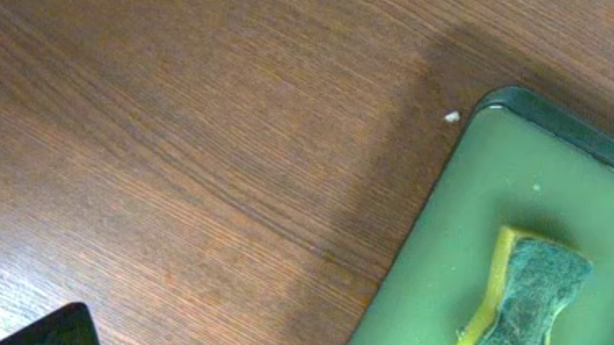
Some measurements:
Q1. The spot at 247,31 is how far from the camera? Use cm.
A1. 36 centimetres

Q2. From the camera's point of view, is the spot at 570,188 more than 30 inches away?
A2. No

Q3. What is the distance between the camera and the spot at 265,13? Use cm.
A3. 36 centimetres

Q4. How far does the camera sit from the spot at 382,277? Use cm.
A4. 35 centimetres

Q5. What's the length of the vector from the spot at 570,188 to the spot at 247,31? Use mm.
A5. 241 millimetres

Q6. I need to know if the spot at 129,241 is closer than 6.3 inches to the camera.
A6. No

